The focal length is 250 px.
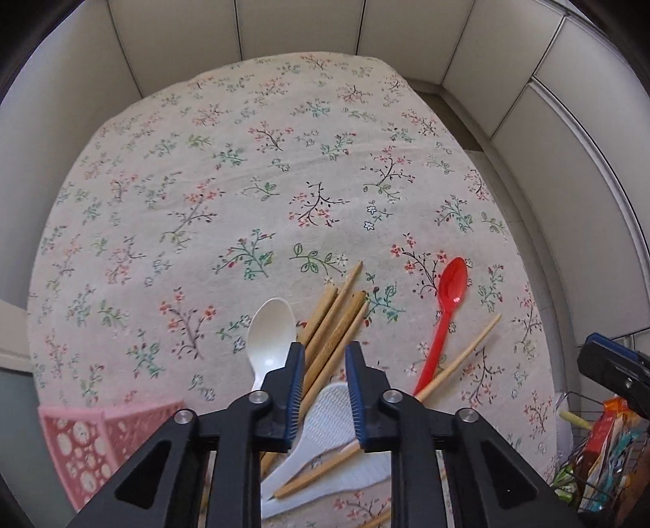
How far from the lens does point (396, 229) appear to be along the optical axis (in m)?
0.215

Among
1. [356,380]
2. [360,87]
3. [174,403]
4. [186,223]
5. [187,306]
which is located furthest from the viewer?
[360,87]

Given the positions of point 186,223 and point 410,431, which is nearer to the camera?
point 410,431

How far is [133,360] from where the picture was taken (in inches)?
6.42

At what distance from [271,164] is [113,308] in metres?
0.214

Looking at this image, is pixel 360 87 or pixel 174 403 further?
pixel 360 87

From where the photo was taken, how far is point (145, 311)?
177mm

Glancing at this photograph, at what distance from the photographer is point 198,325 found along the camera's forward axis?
0.179 metres

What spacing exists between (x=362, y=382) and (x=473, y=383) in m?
0.156

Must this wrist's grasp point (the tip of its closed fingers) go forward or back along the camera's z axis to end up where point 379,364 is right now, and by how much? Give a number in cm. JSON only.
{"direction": "forward", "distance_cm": 5.1}

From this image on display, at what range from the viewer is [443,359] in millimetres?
185

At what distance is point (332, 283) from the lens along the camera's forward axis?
197 millimetres

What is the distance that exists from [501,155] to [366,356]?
88.0cm

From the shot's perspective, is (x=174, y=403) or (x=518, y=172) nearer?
(x=174, y=403)

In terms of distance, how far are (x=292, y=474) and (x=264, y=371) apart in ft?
0.291

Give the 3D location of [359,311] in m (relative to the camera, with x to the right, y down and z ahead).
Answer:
(0.025, 0.020, 0.190)

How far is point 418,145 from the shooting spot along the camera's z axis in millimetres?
257

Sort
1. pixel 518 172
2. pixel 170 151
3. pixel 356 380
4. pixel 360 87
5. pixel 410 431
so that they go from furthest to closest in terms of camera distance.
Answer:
pixel 518 172, pixel 360 87, pixel 170 151, pixel 356 380, pixel 410 431

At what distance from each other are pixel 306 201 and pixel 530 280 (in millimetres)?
743

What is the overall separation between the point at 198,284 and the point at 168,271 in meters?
0.036

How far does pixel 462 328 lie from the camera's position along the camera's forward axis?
194mm

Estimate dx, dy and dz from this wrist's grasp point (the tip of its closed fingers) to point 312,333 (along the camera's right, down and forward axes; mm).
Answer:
(-10, 0, 50)

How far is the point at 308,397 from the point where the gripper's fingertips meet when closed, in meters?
0.061

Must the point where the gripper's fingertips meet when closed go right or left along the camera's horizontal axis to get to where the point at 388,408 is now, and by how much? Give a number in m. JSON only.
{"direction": "right", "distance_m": 0.020}

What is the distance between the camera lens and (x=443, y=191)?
0.771ft

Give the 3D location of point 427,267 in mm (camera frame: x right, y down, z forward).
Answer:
(89, -15, 207)

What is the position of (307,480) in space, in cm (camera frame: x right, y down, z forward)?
(-1.4, 14.6, 14.5)
